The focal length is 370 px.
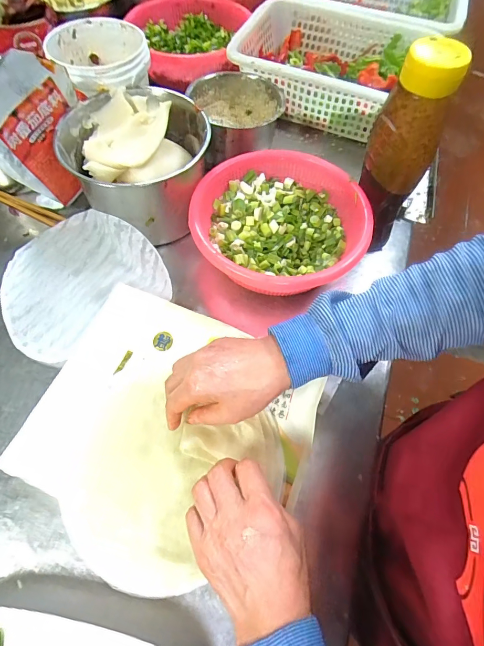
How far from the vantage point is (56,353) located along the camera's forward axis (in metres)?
0.408

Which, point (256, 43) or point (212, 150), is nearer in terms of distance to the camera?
point (212, 150)

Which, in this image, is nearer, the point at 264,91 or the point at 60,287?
the point at 60,287

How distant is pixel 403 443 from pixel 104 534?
26.7cm

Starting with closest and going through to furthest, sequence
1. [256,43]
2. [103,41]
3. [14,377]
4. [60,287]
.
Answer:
[14,377]
[60,287]
[103,41]
[256,43]

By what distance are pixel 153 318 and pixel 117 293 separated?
2.13 inches

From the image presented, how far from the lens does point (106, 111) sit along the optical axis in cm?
46.0

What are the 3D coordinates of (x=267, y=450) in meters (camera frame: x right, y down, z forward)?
(0.025, 0.124, 0.356)

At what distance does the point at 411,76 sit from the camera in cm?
32.5

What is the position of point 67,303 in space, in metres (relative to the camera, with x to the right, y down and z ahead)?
(-0.212, -0.024, 0.443)

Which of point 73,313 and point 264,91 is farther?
point 264,91

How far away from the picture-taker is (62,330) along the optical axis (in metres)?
0.425

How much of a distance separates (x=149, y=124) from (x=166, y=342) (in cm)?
26.8

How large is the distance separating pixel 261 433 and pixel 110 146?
376mm

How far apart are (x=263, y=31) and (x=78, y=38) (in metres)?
0.294

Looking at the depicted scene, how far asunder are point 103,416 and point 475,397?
33.4cm

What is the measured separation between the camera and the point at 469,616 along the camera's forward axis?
209 millimetres

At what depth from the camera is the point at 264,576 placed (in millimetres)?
255

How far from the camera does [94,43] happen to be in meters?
0.515

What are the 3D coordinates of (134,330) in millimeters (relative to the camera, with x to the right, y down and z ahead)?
(-126, 8, 427)

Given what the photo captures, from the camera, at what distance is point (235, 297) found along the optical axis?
459 millimetres

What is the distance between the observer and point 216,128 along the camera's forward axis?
1.564 feet

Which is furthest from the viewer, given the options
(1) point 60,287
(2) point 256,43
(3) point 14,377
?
(2) point 256,43
